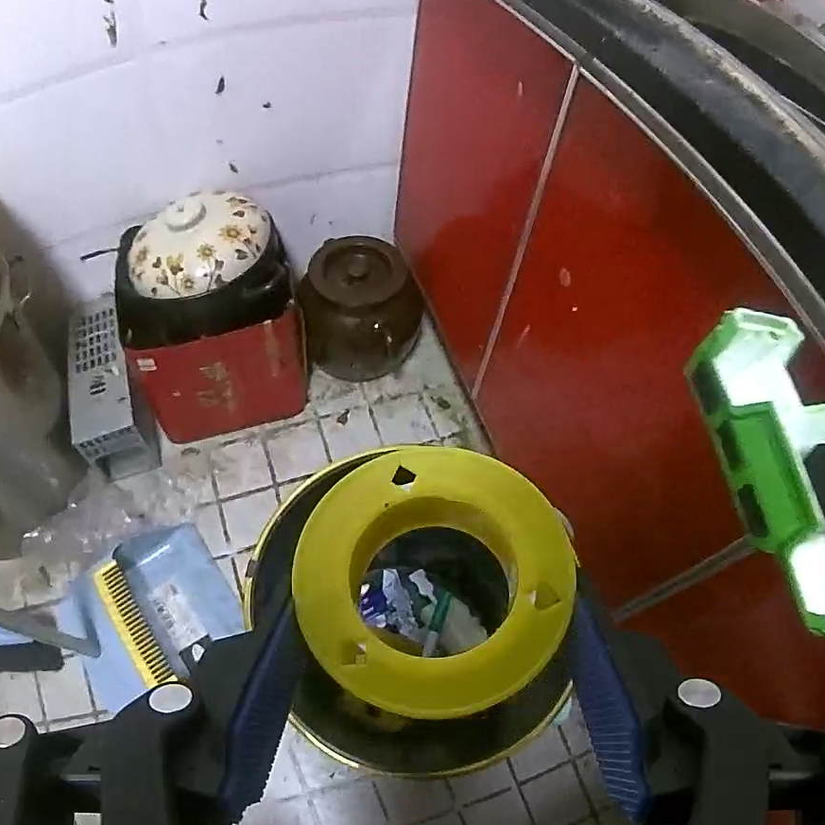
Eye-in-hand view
1. To make 'the yellow spool is ___ the camera than the brown jar' false, which would you put in the blank, farther from or closer to?
Farther from.
2. To slide the red box at (239, 379) to the nearest side edge of the photo, which way should it move, right or left?
Left.
